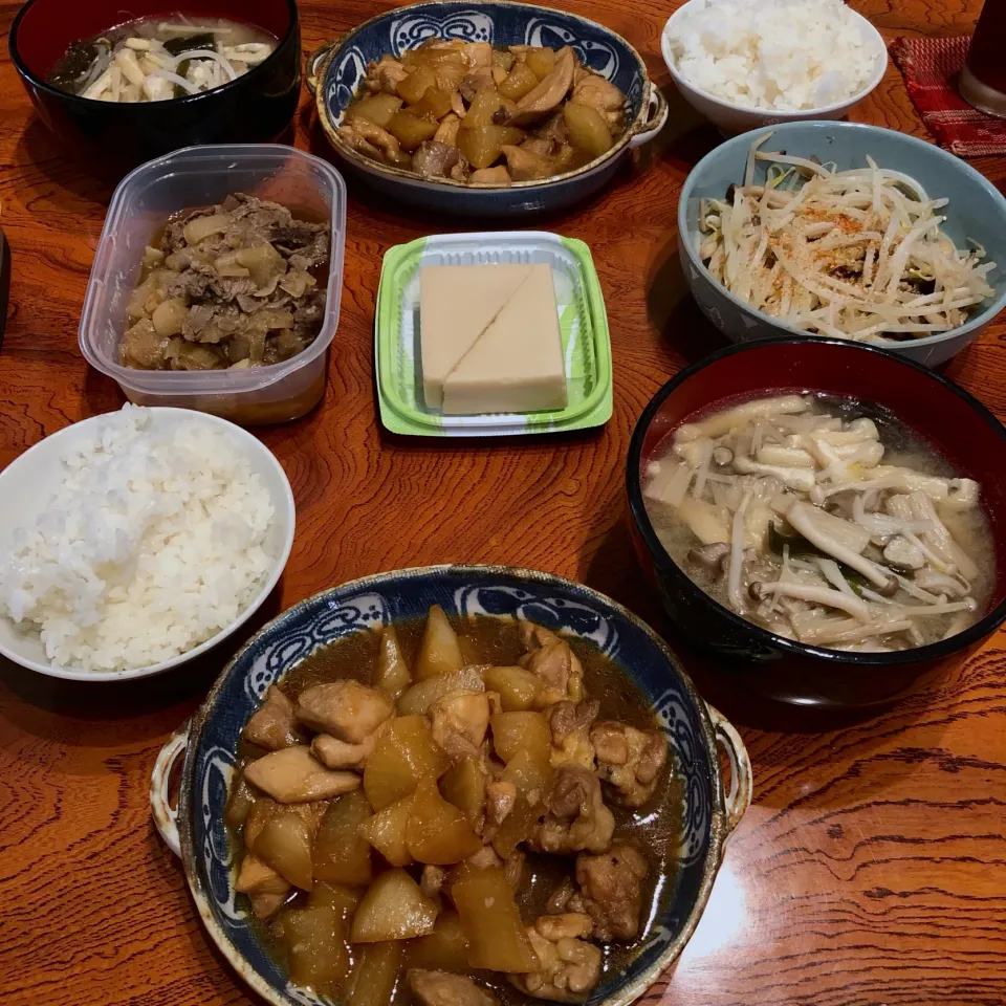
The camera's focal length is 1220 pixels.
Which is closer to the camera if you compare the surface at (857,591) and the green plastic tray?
The surface at (857,591).
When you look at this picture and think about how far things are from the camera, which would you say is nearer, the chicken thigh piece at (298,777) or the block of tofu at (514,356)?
The chicken thigh piece.
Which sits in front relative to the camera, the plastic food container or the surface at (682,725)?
The surface at (682,725).
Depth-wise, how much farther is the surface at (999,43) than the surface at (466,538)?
13.0 centimetres.
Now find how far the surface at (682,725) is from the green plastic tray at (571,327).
21.7 centimetres.
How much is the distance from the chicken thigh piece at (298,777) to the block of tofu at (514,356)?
20.3 centimetres.
